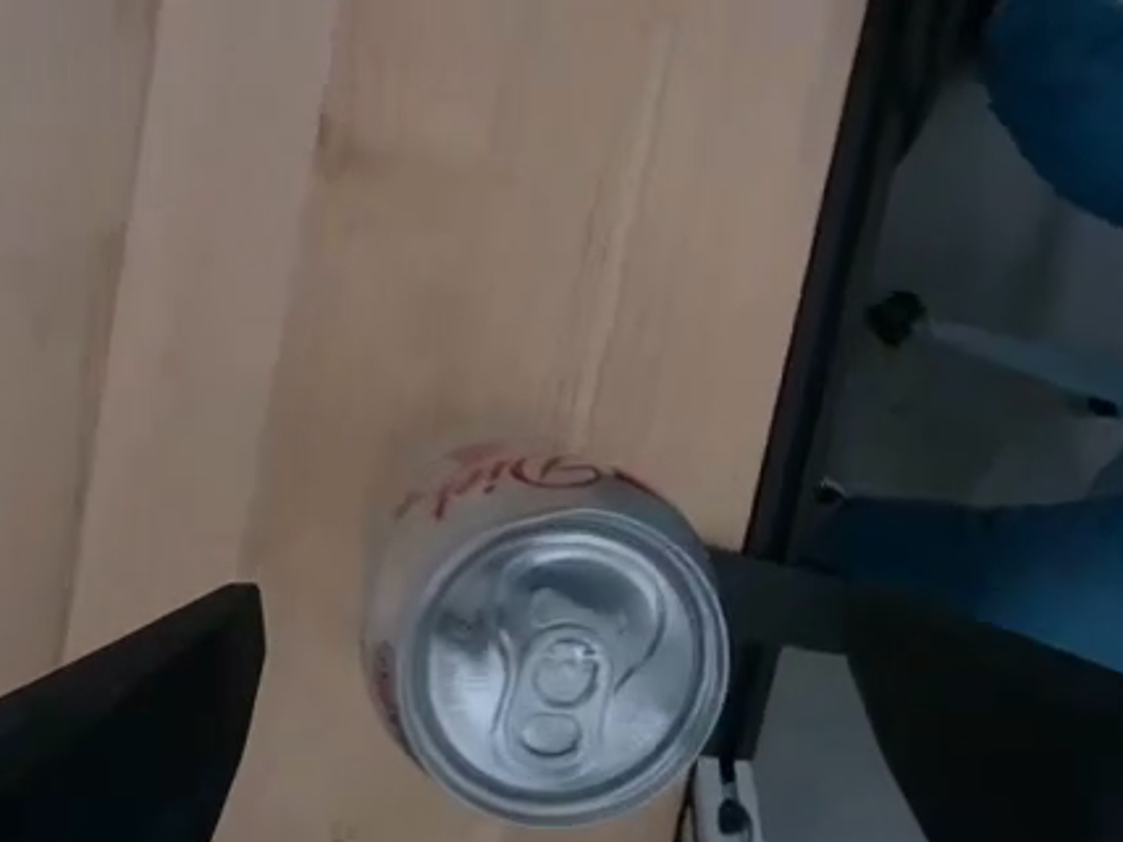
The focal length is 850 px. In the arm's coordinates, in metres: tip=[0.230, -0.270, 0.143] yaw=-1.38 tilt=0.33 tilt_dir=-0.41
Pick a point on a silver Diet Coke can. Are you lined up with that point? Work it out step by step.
Silver Diet Coke can: at (547, 657)
Going straight down, the gripper lands at: (515, 578)
Error right in the image ≈ 0.006 m
Error up in the image ≈ -0.013 m
Image right, in the arm's axes = (cos(yaw), sin(yaw)) = (cos(-1.38), sin(-1.38)) = (0.190, -0.982)
Image up, in the arm's axes = (-sin(yaw), cos(yaw)) = (0.982, 0.190)
Move = error right × image right + error up × image up = 0.006 × (0.190, -0.982) + (-0.013) × (0.982, 0.190) = (-0.012, -0.008) m
New position = tip + move = (0.230, -0.270) + (-0.012, -0.008) = (0.218, -0.278) m
Distance to move = √((-0.012)² + (-0.008)²) = 0.014 m
Lined up (within 0.02 m)? 0.014 < 0.02, so yes
